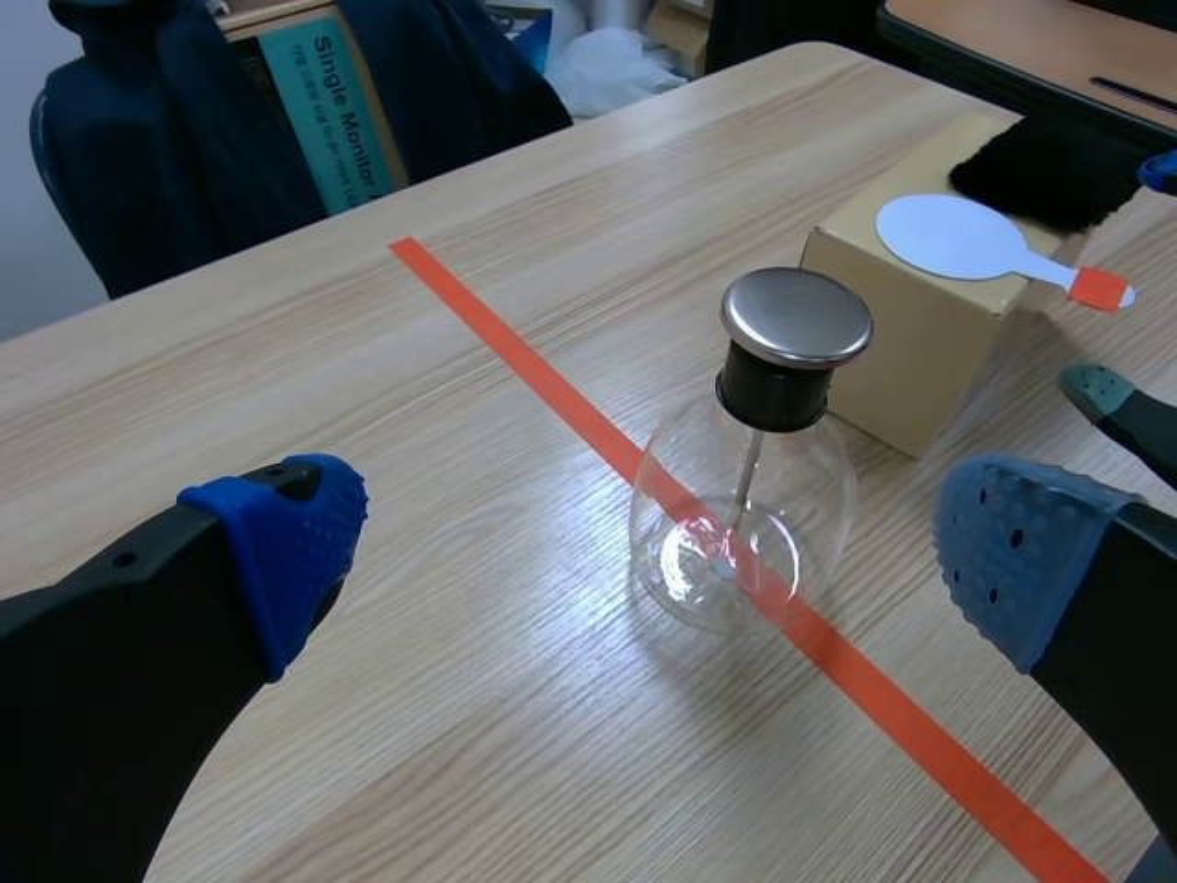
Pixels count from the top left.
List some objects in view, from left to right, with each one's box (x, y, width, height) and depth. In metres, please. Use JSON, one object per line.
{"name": "dark blue jacket", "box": [40, 0, 530, 298], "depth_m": 0.523}
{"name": "orange tape strip", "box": [390, 237, 717, 646], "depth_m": 0.269}
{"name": "white plastic bag", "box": [548, 28, 138, 90], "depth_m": 2.222}
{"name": "clear glass bottle", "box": [631, 269, 243, 364], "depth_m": 0.279}
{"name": "beige cardboard box", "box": [802, 114, 283, 342], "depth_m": 0.339}
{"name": "white round paddle", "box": [877, 195, 258, 116], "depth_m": 0.339}
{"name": "black fluffy brush", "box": [949, 118, 202, 114], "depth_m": 0.352}
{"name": "orange tape strip", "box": [1068, 267, 61, 46], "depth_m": 0.316}

